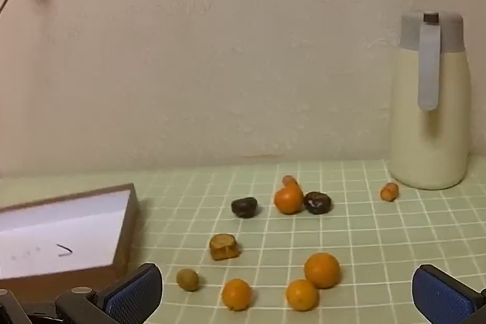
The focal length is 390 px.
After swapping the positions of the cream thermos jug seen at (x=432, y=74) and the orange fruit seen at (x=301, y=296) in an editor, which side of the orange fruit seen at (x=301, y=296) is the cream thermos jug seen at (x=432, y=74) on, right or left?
Left
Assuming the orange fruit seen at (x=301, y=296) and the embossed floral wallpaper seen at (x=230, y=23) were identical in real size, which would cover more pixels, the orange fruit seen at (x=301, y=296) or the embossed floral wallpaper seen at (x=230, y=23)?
The orange fruit
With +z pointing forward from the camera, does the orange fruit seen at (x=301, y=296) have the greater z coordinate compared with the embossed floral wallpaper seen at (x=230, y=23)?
No
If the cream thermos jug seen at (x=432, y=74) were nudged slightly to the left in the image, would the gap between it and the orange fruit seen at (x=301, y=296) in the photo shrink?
Yes
